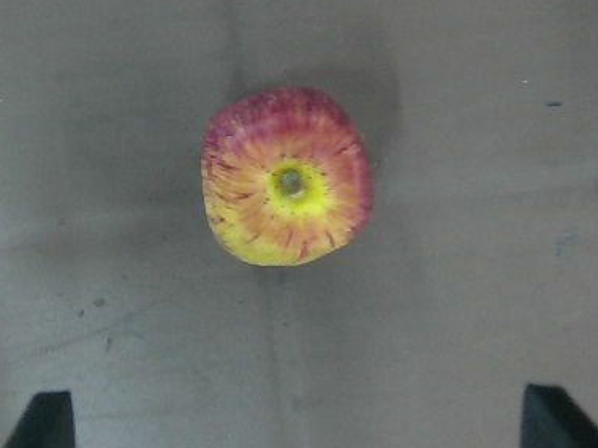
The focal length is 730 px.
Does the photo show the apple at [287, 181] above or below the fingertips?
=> above
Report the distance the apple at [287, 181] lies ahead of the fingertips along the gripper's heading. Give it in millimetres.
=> 101
